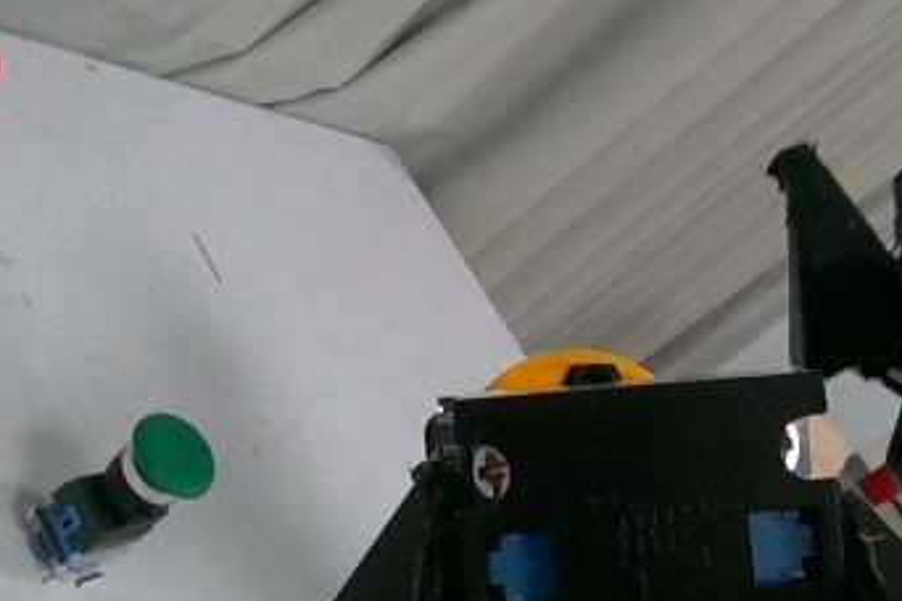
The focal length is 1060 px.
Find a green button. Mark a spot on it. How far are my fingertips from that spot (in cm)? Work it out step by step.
Where the fingertips would meet: pixel (621, 486), depth ≈ 10.2 cm
Green button: pixel (172, 454), depth ≈ 41.3 cm
Forward = object depth - fingertip depth = 41.3 - 10.2 = 31.1 cm
Right of the fingertips ≈ -14.9 cm
Down from the fingertips ≈ 5.3 cm
Total distance = √(forward² + right² + down²) = √(31.1² + (-14.9)² + 5.3²) = 34.9 cm
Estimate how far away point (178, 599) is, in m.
0.464
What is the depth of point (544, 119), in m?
1.021
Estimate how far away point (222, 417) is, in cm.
57.5
